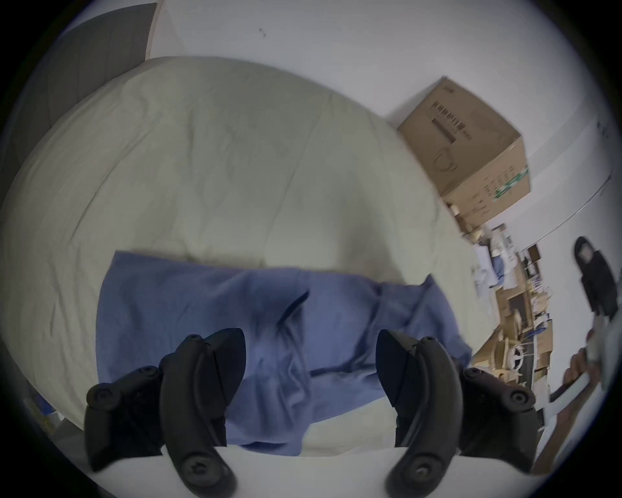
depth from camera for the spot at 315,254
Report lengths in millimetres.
226mm

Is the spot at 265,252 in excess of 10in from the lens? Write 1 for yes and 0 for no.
0

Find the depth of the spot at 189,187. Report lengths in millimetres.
183mm

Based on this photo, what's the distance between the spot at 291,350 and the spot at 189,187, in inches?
8.5in

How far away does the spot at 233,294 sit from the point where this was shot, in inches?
6.1in

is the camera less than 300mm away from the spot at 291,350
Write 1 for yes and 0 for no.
1

